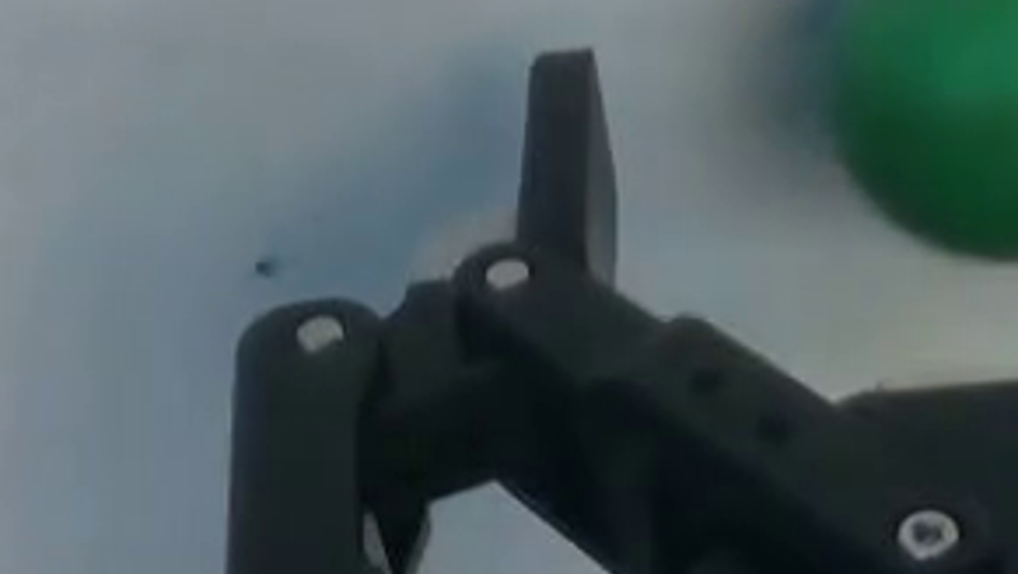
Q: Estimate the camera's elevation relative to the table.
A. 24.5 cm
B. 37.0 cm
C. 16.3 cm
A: A
